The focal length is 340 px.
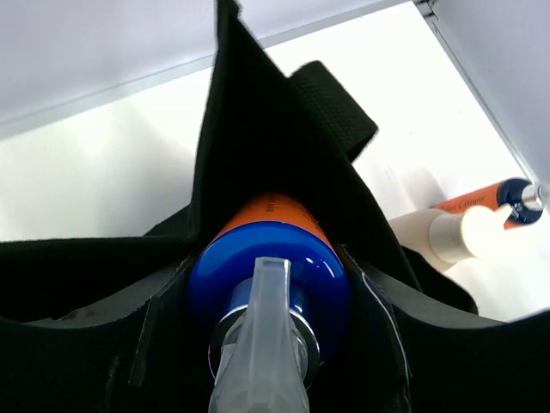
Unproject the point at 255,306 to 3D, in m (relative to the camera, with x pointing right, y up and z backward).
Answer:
(-0.005, -0.021, -0.074)

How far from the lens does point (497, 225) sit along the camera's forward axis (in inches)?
11.57

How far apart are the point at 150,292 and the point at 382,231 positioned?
9.9 centimetres

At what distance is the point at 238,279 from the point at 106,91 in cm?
42.9

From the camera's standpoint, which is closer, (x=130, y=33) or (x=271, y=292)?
(x=271, y=292)

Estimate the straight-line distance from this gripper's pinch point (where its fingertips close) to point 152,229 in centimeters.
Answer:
27.1

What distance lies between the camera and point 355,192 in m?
0.141

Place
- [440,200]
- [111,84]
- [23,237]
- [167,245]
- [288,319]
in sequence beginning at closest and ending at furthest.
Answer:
[288,319]
[167,245]
[23,237]
[111,84]
[440,200]

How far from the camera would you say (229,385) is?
61 millimetres

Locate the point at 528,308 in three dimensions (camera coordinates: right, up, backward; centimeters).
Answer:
(38.1, -14.9, -50.0)

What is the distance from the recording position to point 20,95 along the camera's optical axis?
14.91 inches

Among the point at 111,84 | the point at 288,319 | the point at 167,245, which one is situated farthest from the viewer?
the point at 111,84

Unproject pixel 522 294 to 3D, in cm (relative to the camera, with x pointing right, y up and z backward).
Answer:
(37.4, -12.9, -50.3)

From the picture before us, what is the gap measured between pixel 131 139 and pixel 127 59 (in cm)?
9.9

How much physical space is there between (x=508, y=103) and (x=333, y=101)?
63.3 cm

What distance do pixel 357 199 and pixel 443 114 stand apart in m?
0.492

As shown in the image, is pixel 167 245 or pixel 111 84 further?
pixel 111 84

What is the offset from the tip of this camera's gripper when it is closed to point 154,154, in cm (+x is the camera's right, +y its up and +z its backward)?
(-15.1, 8.9, -27.1)

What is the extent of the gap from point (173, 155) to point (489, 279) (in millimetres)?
486

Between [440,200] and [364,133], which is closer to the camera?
[364,133]

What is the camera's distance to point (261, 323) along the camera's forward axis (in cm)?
7.0

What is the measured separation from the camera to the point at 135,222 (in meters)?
0.396

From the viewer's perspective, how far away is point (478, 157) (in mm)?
543

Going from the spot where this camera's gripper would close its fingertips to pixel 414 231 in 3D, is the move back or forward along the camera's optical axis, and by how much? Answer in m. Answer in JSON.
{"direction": "forward", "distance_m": 0.198}

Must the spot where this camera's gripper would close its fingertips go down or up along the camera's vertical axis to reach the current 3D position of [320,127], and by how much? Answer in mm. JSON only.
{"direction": "up", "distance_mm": 52}

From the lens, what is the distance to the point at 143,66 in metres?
0.437

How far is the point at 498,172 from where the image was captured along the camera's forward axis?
545 millimetres
